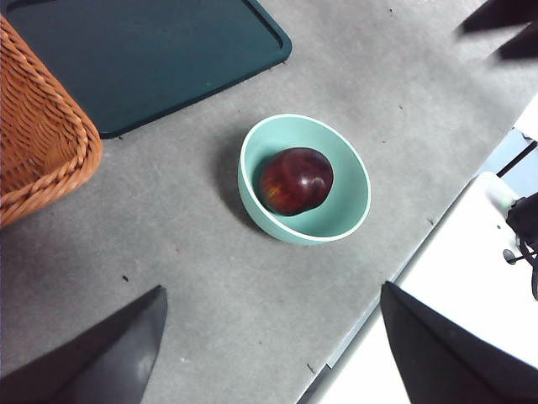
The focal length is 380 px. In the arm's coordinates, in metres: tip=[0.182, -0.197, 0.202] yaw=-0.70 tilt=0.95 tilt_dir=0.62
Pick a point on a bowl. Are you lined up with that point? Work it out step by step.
Bowl: at (340, 202)
Spot straight below the gripper: (191, 373)
Gap right in the picture ≈ 0.117 m
Gap up in the picture ≈ 0.145 m
Picture right, in the arm's axes = (cos(yaw), sin(yaw)) = (cos(-0.70), sin(-0.70)) = (0.765, -0.644)
Picture up, in the arm's axes = (-sin(yaw), cos(yaw)) = (0.644, 0.765)
Move = gap right × picture right + gap up × picture up = 0.117 × (0.765, -0.644) + 0.145 × (0.644, 0.765) = (0.183, 0.036) m
New position = tip + move = (0.182, -0.197) + (0.183, 0.036) = (0.365, -0.161) m
Length of the move = √(0.183² + 0.036²) = 0.187 m
Lined up (within 0.02 m)? 0.187 ≥ 0.02, so no
